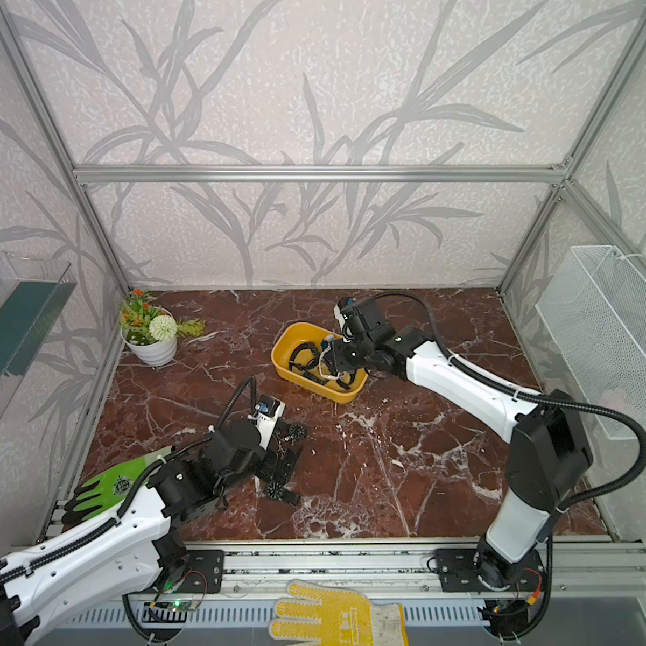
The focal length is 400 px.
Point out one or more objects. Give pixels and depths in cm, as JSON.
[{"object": "aluminium front rail", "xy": [182, 570], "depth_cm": 66.6}, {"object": "potted artificial plant", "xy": [150, 332], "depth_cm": 94.0}]
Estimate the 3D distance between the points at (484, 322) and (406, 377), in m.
0.649
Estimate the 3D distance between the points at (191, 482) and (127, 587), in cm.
19.2
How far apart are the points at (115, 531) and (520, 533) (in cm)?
56.2
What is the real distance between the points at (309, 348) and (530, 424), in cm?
62.4
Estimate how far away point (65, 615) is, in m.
0.512
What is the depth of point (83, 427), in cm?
99.2
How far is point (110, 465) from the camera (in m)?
0.881
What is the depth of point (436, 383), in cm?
57.8
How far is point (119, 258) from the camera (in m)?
1.169
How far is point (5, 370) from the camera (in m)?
0.602
